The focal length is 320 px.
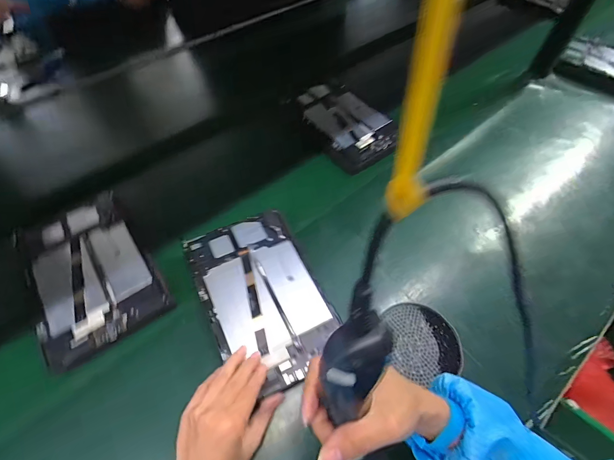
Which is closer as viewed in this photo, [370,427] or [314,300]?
[370,427]

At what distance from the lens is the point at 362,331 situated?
18.7 centimetres

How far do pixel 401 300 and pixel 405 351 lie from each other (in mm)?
73

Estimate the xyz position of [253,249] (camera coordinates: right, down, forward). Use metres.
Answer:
(-0.077, 0.029, 0.462)

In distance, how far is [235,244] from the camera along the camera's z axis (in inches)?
18.48

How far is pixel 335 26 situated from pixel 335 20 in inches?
0.66

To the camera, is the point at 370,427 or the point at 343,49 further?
the point at 343,49

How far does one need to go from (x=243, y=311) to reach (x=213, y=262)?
0.086 metres

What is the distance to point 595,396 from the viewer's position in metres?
0.641

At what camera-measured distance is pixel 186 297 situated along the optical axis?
43.7 cm

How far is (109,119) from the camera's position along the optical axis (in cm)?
105.4

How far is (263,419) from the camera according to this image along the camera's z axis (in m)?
0.350

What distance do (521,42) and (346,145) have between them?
0.547 metres

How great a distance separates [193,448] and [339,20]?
1.150m

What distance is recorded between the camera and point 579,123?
0.668 metres

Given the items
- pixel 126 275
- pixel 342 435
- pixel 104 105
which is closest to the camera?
pixel 342 435

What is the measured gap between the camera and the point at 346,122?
62.5cm

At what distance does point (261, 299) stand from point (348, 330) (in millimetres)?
254

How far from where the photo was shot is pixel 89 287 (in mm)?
436

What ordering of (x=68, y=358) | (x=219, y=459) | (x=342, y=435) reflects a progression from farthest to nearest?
(x=68, y=358) → (x=219, y=459) → (x=342, y=435)

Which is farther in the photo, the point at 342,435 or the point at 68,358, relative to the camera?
the point at 68,358

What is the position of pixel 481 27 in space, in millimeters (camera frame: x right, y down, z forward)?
(634, -736, 1162)

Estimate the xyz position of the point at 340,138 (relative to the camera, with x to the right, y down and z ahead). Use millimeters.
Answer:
(62, -171, 597)
